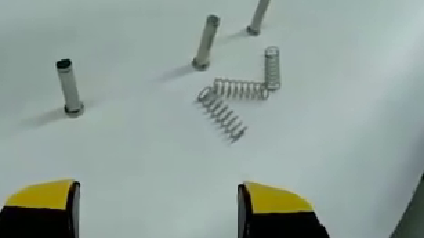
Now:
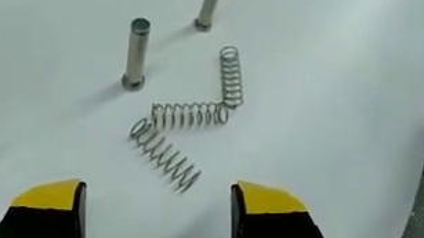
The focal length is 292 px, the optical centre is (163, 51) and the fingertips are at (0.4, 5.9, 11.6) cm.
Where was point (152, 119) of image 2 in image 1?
[214, 88]
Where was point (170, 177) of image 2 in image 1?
[225, 130]
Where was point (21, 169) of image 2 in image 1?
[114, 116]
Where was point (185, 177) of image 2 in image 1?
[236, 131]
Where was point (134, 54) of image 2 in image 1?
[206, 42]
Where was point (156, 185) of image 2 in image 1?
[214, 135]
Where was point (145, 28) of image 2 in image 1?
[216, 22]
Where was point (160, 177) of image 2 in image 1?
[218, 130]
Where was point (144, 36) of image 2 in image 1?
[215, 28]
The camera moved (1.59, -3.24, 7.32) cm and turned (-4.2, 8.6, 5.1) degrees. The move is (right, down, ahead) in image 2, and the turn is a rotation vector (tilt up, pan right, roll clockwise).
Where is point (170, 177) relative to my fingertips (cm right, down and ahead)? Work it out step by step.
In image 1: (225, 130)
Lens distortion: significant, but it mostly cancels in the depth
Corrected for the turn = (225, 130) rotated by (4.2, -8.6, -5.1) degrees = (185, 102)
Shift in y = 102 - 177 = -75 px
Pixels from centre = 102 - 51 = 51 px
Depth = (focal length * move down - pixels from centre * move ahead) / shift = (292 * (-3.24) - 51 * 7.32) / (-75) = (-946.08 - 373.32) / (-75) = -1319.4 / (-75) = 17.6 cm
Right of the camera: about 0.5 cm
Down from the camera: about 8.1 cm
From the fingertips = (right, down, depth) - fingertips = (0.5, 8.1, 17.6) - (0.4, 5.9, 11.6) = (0.1, 2.2, 6.0) cm
Would the fingertips close on that exact spot? no
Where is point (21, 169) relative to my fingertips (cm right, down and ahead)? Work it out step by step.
In image 1: (114, 116)
Lens distortion: too large to triangulate
Estimated depth: about 15.5 cm
Right of the camera: about -8.8 cm
Down from the camera: about 7.3 cm
From the fingertips = (right, down, depth) - fingertips = (-8.8, 7.3, 15.5) - (0.4, 5.9, 11.6) = (-9.2, 1.4, 3.9) cm
Would the fingertips close on that exact spot? no
